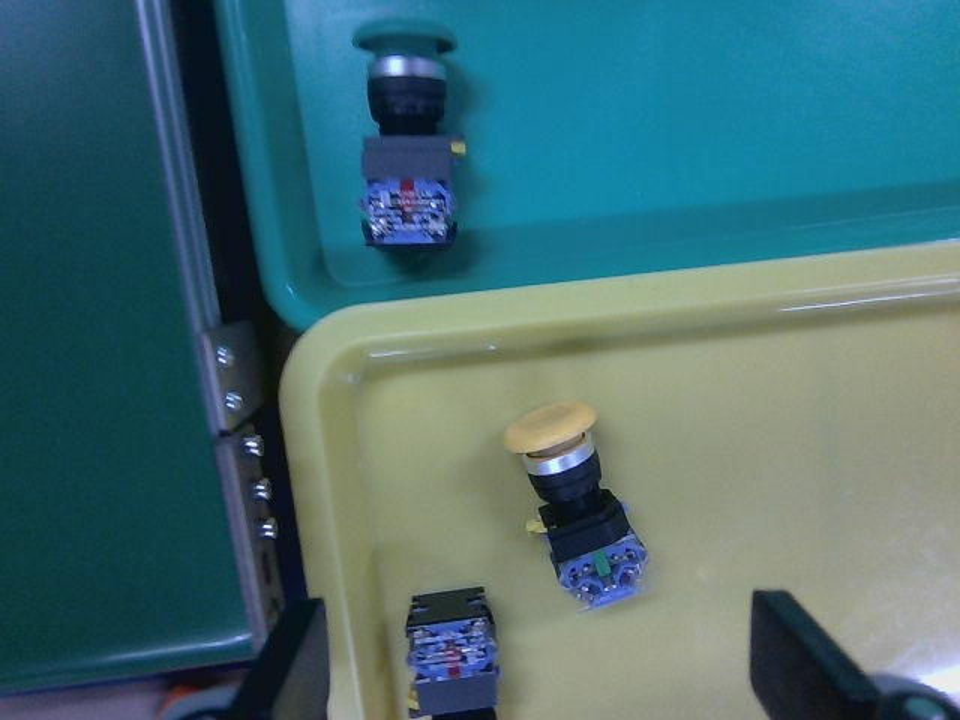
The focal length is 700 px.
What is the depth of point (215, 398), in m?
0.222
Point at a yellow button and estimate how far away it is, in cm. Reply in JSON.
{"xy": [558, 423], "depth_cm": 27.7}
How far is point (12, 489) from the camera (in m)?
0.222
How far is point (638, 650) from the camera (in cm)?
30.9
